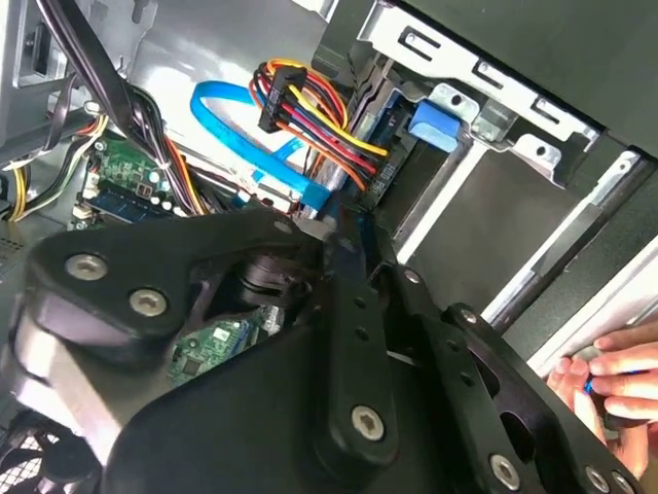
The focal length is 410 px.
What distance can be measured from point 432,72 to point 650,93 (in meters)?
0.064

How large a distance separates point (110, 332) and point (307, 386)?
34mm

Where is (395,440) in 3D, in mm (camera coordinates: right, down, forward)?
(11, 30, 63)

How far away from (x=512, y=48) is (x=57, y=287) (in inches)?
4.89

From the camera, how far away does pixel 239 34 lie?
269 mm

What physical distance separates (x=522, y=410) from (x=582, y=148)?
0.289ft

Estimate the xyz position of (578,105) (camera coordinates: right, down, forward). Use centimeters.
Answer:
(7.5, -4.2, 12.0)

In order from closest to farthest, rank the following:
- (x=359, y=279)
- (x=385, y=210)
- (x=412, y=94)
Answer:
(x=359, y=279) → (x=412, y=94) → (x=385, y=210)

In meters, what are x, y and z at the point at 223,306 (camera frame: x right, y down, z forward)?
(-0.027, 0.016, 0.105)

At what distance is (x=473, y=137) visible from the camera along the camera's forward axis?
14.1 centimetres

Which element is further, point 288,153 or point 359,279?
point 288,153

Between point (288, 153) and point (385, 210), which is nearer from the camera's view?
point (385, 210)

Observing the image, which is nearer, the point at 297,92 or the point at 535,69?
the point at 535,69

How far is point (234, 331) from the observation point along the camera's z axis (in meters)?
0.370

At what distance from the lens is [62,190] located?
307 millimetres

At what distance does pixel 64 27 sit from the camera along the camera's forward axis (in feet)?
0.505

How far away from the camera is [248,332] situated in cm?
34.6

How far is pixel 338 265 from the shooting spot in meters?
0.107

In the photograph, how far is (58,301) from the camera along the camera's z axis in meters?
0.063

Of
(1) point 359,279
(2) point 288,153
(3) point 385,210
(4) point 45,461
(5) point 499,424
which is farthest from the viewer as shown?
(4) point 45,461

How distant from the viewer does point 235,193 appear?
0.261 meters

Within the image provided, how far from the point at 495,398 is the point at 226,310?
0.070 metres

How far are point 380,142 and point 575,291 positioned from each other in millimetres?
91
